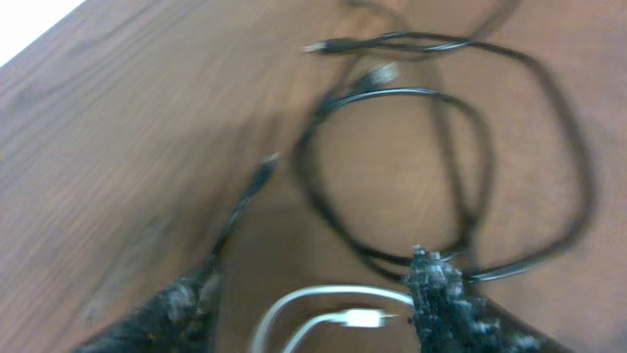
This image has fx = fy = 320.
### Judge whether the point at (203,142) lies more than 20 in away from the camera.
no

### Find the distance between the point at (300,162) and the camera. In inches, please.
approximately 8.9 in

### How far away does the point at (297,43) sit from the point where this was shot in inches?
approximately 11.3 in

